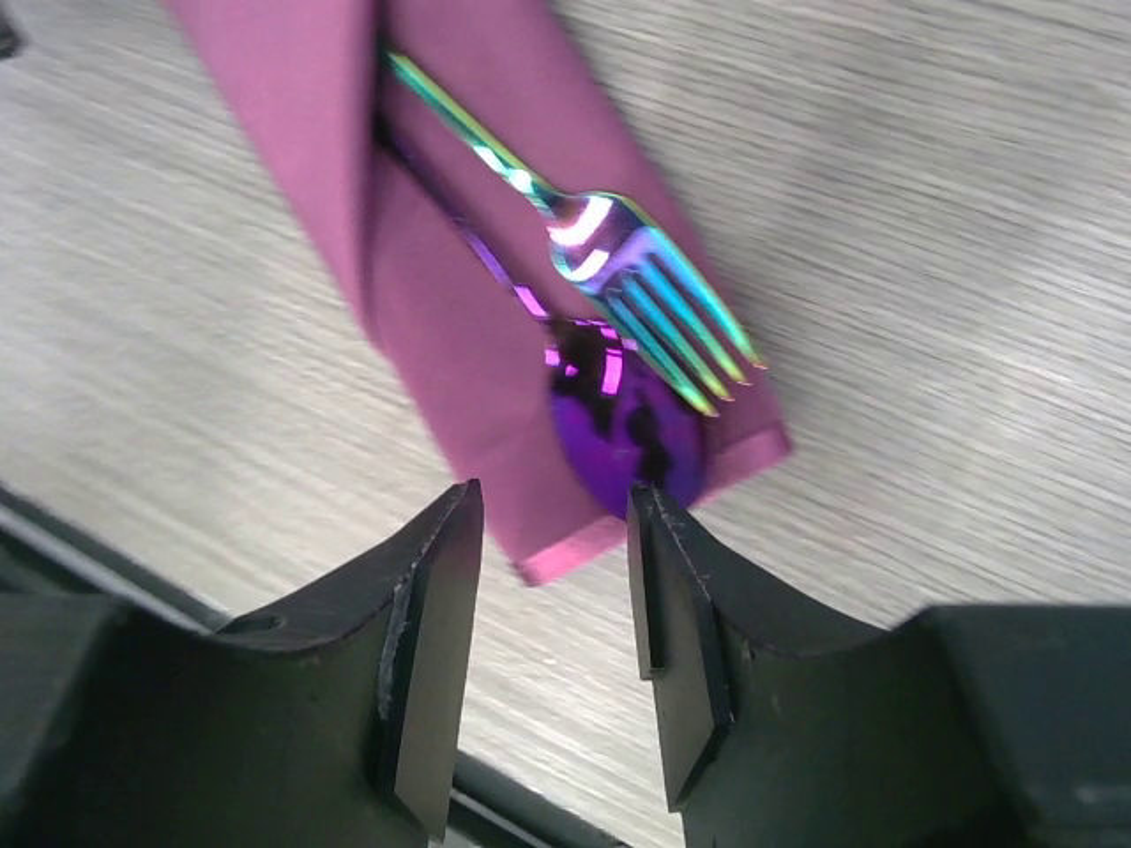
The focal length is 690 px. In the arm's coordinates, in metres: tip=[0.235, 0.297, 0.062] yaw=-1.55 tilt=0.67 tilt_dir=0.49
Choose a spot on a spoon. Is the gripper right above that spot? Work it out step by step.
Spoon: at (621, 421)
Spot straight below the gripper: (593, 466)
Gap right in the image: about 0.006 m
Gap up in the image: about 0.012 m
Image right, in the arm's axes = (cos(yaw), sin(yaw)) = (cos(-1.55), sin(-1.55)) = (0.021, -1.000)
Image up, in the arm's axes = (-sin(yaw), cos(yaw)) = (1.000, 0.021)
Move = gap right * image right + gap up * image up = 0.006 * (0.021, -1.000) + 0.012 * (1.000, 0.021) = (0.012, -0.006) m
Goal = tip + move = (0.235, 0.297) + (0.012, -0.006) = (0.247, 0.291) m
Length of the move = sqrt(0.012^2 + (-0.006)^2) = 0.013 m
Lined up (within 0.02 m)? 0.013 < 0.02, so yes
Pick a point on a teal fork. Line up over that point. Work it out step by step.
Teal fork: at (640, 287)
Spot straight below the gripper: (593, 466)
Gap right in the image: about 0.009 m
Gap up in the image: about 0.045 m
Image right, in the arm's axes = (cos(yaw), sin(yaw)) = (cos(-1.55), sin(-1.55)) = (0.021, -1.000)
Image up, in the arm's axes = (-sin(yaw), cos(yaw)) = (1.000, 0.021)
Move = gap right * image right + gap up * image up = 0.009 * (0.021, -1.000) + 0.045 * (1.000, 0.021) = (0.045, -0.008) m
Goal = tip + move = (0.235, 0.297) + (0.045, -0.008) = (0.280, 0.289) m
Length of the move = sqrt(0.045^2 + (-0.008)^2) = 0.046 m
Lined up before the move (within 0.02 m)? 0.046 >= 0.02, so no
